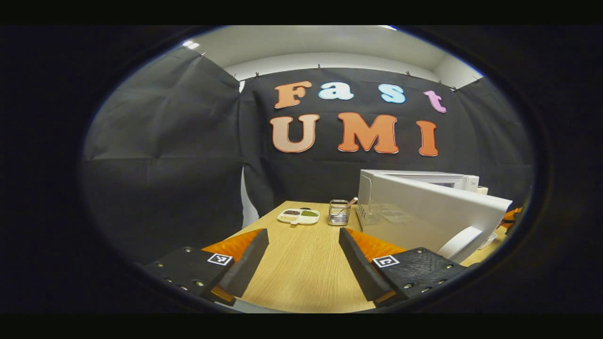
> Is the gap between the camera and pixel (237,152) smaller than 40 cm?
no
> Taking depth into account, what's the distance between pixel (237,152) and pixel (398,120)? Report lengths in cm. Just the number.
116.1
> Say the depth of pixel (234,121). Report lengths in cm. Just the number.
101.0
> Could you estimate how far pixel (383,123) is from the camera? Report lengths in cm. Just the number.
80.1
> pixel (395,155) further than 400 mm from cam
yes
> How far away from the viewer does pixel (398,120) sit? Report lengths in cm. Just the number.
77.2
